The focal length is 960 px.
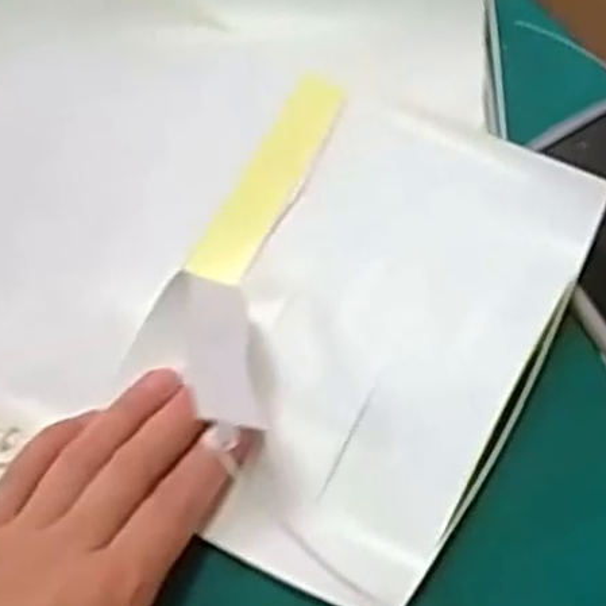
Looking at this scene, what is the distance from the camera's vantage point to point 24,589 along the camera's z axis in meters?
0.318

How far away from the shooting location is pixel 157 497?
331 millimetres

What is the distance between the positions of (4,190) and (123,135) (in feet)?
0.176

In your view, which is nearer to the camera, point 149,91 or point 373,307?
point 373,307

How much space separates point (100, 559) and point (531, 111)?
0.856 ft

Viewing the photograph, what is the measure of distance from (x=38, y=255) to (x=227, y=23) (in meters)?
0.128

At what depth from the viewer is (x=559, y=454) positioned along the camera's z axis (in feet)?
1.154

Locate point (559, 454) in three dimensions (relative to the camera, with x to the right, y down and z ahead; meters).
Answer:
(0.095, 0.056, 0.352)

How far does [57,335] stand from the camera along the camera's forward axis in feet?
1.277

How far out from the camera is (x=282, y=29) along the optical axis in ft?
1.366

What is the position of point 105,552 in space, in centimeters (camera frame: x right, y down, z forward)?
(-6.3, 8.0, 31.8)

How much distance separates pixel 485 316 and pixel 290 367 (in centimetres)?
7.4

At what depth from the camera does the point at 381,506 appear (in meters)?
0.333

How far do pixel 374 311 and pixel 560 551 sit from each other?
0.362ft

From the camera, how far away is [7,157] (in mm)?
408

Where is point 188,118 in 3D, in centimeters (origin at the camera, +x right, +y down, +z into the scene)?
(-4.9, -8.0, 41.5)

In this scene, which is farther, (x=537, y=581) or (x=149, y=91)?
(x=149, y=91)

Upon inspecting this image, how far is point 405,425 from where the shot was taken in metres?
0.343

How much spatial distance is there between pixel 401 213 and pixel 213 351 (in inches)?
3.55

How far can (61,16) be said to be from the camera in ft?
1.364

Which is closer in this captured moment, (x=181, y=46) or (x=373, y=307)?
(x=373, y=307)
